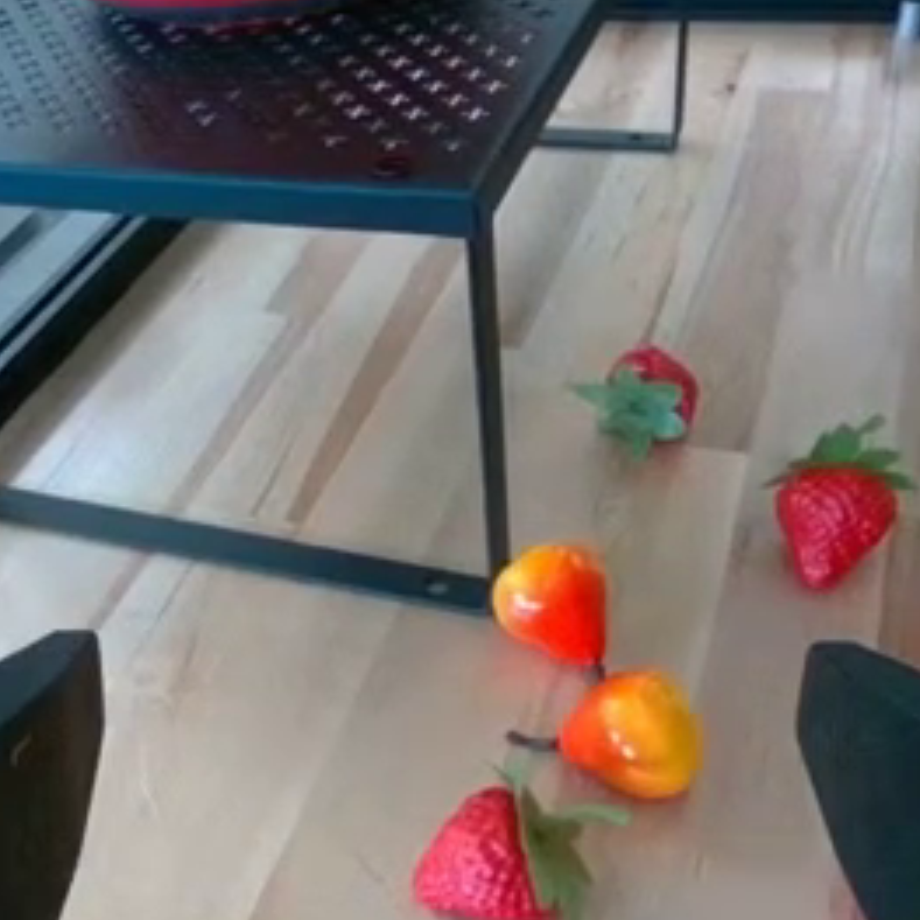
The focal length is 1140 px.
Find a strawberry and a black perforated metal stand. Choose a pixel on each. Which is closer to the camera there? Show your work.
Strawberry: pixel (837, 484), depth ≈ 32.3 cm
Black perforated metal stand: pixel (358, 117), depth ≈ 28.9 cm
Compare the depths: 28.9 < 32.3
Closer: black perforated metal stand
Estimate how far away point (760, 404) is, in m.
0.394
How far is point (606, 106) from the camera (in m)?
0.581
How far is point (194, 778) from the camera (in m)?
0.309
